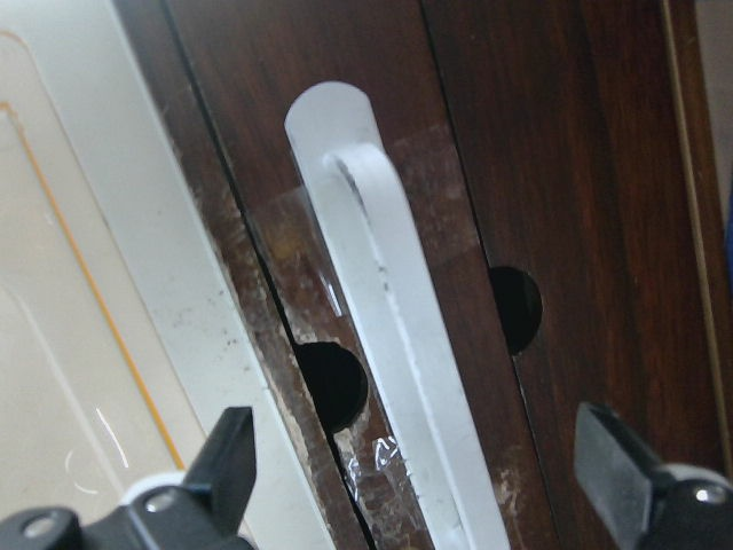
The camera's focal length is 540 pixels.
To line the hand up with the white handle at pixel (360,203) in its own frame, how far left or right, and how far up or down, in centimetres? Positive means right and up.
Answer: [-1.6, 5.9]
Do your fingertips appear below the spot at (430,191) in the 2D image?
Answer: yes
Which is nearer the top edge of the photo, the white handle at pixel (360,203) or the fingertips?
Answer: the white handle at pixel (360,203)
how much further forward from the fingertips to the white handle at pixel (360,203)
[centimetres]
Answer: 0.6
